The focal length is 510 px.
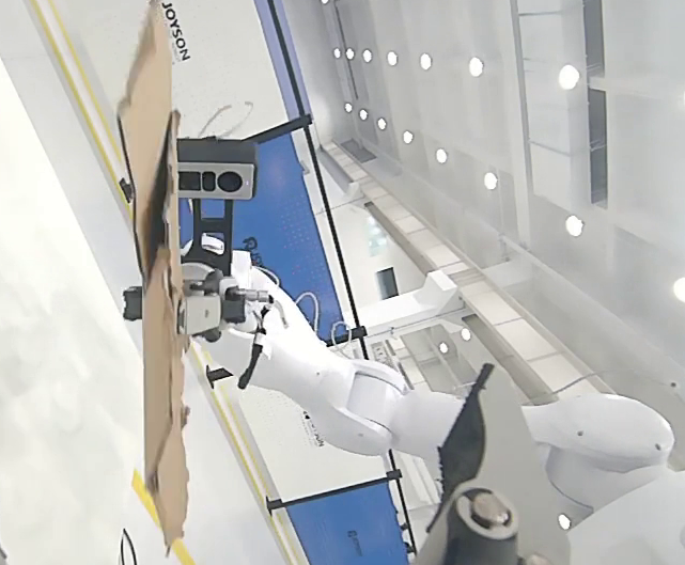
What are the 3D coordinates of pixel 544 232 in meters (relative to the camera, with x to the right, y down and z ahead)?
(1.959, -0.477, 5.751)

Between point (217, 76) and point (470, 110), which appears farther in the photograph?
point (470, 110)

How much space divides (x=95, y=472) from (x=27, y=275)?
220 mm

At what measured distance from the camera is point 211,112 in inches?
114.77

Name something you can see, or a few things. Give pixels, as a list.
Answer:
- carton [158, 303]

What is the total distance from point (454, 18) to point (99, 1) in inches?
169.59

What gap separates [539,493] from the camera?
95 mm

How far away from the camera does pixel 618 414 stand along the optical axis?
24.55 inches

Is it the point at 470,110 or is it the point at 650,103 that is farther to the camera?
the point at 470,110

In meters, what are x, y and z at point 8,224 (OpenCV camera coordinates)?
(-0.323, -0.062, 0.450)

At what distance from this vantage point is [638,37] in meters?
4.233

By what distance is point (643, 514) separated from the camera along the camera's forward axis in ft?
1.552

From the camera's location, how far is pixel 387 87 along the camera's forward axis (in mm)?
7300

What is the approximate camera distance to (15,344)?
401 mm

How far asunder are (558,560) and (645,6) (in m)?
4.871

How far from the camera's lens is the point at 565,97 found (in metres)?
5.000

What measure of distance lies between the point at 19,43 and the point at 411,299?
521.3cm

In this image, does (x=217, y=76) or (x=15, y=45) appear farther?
(x=217, y=76)
